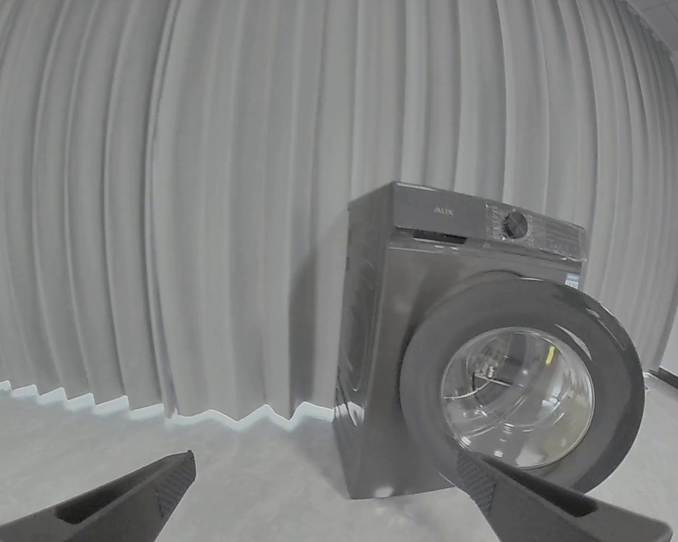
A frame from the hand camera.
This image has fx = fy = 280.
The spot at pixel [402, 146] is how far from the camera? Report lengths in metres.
0.955 metres.
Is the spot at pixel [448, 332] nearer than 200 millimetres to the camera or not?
No.
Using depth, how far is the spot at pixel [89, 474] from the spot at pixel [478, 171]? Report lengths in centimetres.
174.3 centimetres.
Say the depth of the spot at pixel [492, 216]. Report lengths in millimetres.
561 millimetres.
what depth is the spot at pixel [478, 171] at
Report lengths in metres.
1.016 metres.
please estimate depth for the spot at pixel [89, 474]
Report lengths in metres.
0.526 metres.
